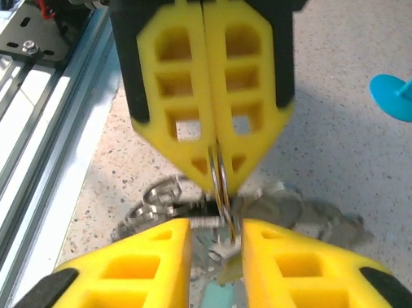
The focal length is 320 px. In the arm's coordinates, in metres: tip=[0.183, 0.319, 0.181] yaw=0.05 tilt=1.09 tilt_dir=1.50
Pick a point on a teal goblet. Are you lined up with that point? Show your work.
Teal goblet: pixel (410, 85)
Going straight down, the gripper lands at: (160, 298)
Gap right in the picture ≈ 0.279 m
Gap up in the picture ≈ 0.228 m
Picture right, in the arm's axes = (cos(yaw), sin(yaw)) = (cos(0.05), sin(0.05)) = (0.999, 0.050)
Picture up, in the arm's axes = (-sin(yaw), cos(yaw)) = (-0.050, 0.999)
Move = gap right × picture right + gap up × picture up = 0.279 × (0.999, 0.050) + 0.228 × (-0.050, 0.999) = (0.267, 0.242) m
Goal = tip + move = (0.183, 0.319) + (0.267, 0.242) = (0.450, 0.561) m
Length of the move = √(0.267² + 0.242²) = 0.360 m
Lined up (within 0.02 m)? 0.360 ≥ 0.02, so no
